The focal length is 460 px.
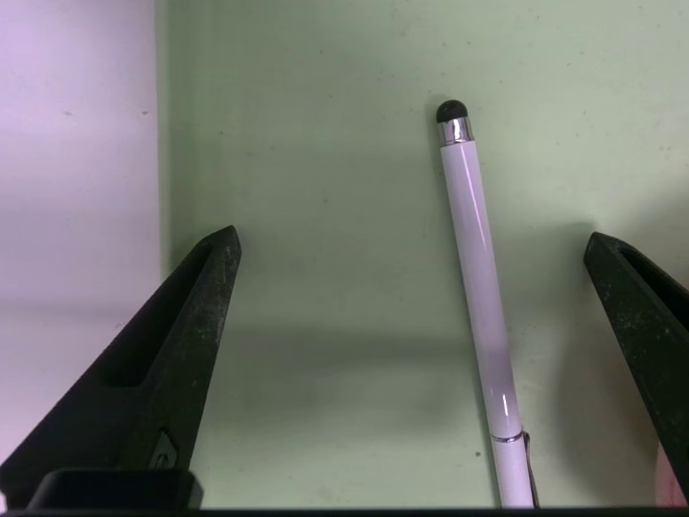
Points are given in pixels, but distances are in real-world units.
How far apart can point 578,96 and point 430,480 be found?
12.0 centimetres

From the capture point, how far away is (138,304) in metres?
0.140

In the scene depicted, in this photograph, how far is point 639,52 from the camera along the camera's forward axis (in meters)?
0.118

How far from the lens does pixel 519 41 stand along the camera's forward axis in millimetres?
120

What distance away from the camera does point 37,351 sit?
14.5 centimetres

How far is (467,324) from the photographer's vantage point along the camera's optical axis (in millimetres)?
133

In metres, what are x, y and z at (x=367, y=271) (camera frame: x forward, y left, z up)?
(0.132, -0.007, -0.004)

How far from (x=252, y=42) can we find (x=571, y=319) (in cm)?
11.8

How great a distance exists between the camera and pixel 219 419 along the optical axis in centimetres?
14.3

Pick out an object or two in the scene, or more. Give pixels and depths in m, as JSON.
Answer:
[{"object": "pen", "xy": [479, 288], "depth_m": 0.127}]

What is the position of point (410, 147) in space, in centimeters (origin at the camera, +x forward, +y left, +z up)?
(12.6, -1.8, 3.0)

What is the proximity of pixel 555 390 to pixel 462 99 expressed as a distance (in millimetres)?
89

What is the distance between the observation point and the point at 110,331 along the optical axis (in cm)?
14.2

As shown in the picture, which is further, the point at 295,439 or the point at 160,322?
the point at 295,439

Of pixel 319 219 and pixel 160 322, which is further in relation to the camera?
pixel 319 219

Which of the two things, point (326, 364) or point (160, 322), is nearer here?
point (160, 322)

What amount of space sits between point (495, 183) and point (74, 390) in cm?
10.7

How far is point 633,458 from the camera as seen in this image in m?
0.136
